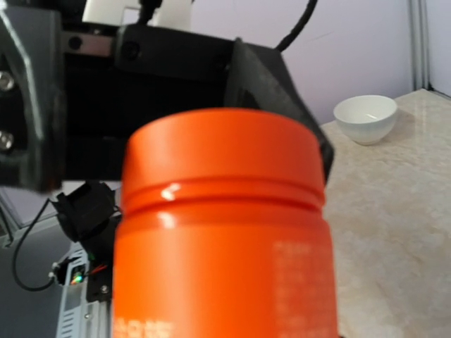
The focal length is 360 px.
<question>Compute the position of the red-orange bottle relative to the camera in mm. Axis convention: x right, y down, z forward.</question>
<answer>(0, 14, 61)</answer>
